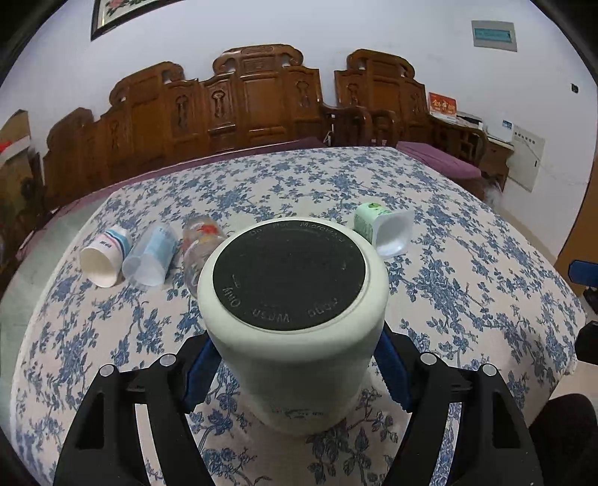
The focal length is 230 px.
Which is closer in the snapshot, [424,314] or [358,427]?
[358,427]

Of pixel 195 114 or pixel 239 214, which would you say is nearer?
pixel 239 214

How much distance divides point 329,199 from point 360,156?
1.009ft

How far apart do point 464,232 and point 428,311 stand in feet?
0.668

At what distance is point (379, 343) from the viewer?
0.298 ft

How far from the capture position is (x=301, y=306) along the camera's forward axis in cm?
6.7

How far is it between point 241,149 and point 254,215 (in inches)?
37.15

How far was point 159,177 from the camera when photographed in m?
0.590

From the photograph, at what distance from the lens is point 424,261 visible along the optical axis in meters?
0.267

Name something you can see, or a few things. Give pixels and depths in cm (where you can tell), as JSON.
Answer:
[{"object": "paper cup", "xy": [103, 258], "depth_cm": 22.8}, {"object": "large cream cup", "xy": [295, 359], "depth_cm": 6.0}, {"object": "clear plastic cup", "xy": [151, 254]}, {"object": "green-and-white yogurt cup", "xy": [385, 230], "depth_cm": 25.8}, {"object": "blue-flowered tablecloth", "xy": [467, 299], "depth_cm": 21.4}, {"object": "printed glass", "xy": [200, 243]}]

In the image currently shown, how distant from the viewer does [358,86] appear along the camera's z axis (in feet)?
3.672

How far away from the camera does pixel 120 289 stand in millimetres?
244

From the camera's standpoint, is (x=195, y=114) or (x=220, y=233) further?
(x=195, y=114)

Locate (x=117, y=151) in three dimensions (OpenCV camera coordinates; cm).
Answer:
(-112.7, -63.8, 98.9)

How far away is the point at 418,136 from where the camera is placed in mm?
1302

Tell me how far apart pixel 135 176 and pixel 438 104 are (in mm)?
2136

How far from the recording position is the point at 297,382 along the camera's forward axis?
6.8 cm

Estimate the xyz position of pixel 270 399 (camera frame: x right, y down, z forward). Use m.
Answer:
(-0.012, 0.061, 0.082)
